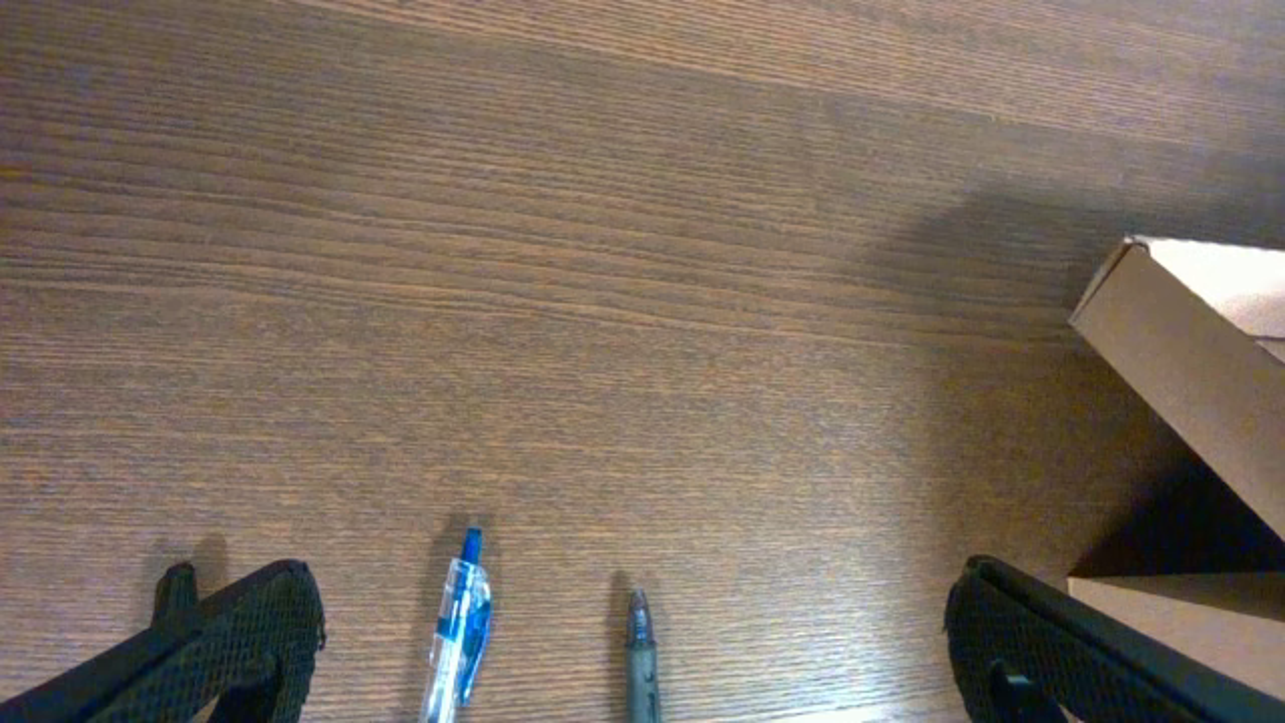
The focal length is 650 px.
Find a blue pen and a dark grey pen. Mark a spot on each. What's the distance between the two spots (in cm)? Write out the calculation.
Blue pen: pixel (462, 635), depth ≈ 20.3 cm
Dark grey pen: pixel (639, 645), depth ≈ 21.7 cm
Difference in the image plane ≈ 5.6 cm
Depth difference = 21.7 − 20.3 = 1.4 cm
Straight-line distance = √(difference in the image plane² + depth difference²) = √(5.6² + 1.4²) = 5.8 cm
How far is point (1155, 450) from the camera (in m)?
0.28
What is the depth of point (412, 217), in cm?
22.5
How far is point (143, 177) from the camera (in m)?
0.21
